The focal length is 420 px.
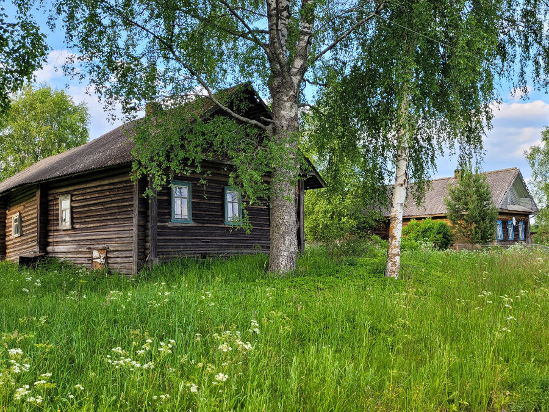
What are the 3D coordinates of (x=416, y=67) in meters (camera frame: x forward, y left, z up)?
(8.26, -2.83, 2.76)

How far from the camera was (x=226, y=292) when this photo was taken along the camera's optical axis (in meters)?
7.05

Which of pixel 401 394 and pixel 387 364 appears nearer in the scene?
pixel 401 394

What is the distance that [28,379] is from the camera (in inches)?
141

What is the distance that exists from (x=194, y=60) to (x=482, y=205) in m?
18.4

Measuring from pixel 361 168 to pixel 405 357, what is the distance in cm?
633

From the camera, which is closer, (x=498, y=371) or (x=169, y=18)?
(x=498, y=371)

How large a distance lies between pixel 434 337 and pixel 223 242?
32.9 feet

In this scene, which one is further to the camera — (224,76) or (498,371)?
(224,76)

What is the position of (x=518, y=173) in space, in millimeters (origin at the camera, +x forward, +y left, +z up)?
(30170, -17975, 2385)

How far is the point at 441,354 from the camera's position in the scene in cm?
464

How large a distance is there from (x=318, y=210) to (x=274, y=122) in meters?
21.3

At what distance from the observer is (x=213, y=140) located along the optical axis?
1013 centimetres

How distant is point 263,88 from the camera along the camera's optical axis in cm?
1157

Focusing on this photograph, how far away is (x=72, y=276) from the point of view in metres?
12.1

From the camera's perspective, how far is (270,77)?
10.4m

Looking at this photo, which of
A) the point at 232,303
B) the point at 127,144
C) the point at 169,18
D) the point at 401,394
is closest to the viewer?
the point at 401,394

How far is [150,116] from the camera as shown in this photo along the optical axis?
10919mm

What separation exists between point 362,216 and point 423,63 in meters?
8.48

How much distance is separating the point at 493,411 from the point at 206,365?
2.76m

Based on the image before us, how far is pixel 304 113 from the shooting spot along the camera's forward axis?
12246 millimetres

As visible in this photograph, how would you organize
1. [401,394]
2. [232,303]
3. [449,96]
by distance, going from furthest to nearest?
[449,96] > [232,303] > [401,394]

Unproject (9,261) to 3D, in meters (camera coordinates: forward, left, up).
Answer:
(18.81, 11.48, -2.41)
